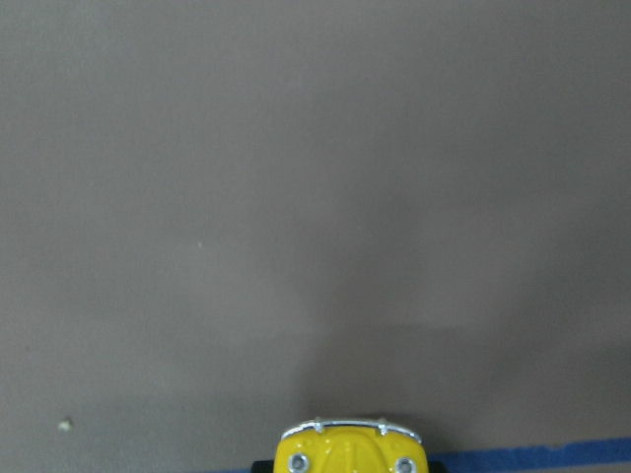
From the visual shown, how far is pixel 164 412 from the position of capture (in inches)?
6.69

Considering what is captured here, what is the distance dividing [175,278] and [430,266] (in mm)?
89

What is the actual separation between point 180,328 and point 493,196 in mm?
118

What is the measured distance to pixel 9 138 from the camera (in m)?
0.15

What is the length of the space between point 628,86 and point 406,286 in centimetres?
9.7

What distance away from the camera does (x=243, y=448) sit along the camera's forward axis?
6.75 inches

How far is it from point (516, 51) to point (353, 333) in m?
0.11

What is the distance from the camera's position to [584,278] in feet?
0.52

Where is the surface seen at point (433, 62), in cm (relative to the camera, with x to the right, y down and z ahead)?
(3.8, -5.7, 14.8)

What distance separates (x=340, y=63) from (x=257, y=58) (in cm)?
2.7

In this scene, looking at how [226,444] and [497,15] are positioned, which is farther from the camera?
[226,444]

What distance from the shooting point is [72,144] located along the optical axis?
0.15 metres

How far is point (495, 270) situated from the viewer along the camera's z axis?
15.8cm

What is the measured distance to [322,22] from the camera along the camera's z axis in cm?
14.7

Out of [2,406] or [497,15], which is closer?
[497,15]

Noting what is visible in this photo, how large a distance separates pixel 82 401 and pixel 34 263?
0.05 m

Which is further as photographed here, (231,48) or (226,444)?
(226,444)

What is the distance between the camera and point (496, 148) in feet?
0.50

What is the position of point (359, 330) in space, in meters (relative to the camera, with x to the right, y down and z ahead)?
(0.016, 0.033, 0.163)

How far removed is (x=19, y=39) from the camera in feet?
0.49

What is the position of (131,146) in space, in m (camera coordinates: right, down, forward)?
(-0.062, -0.031, 0.155)
